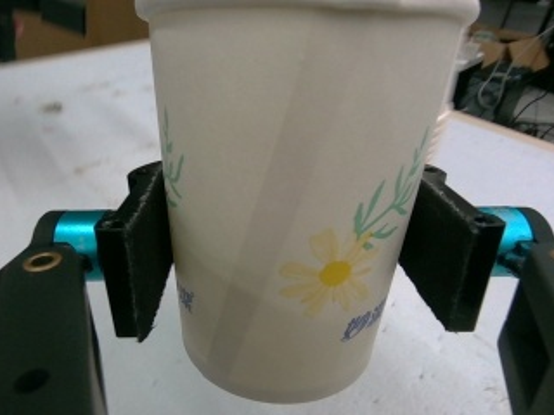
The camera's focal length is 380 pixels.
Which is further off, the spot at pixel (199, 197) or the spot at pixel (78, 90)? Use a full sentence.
Of the spot at pixel (199, 197) and the spot at pixel (78, 90), the one farther from the camera is the spot at pixel (78, 90).
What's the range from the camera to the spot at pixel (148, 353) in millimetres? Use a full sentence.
Along the camera's viewing axis, the spot at pixel (148, 353) is 181 mm out.
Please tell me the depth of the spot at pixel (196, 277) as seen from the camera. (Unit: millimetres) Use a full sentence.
Relative to the camera, the spot at pixel (196, 277) sits at a depth of 87 mm.
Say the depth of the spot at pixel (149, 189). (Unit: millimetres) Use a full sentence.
As far as I can tell, the spot at pixel (149, 189) is 86 mm from the camera.
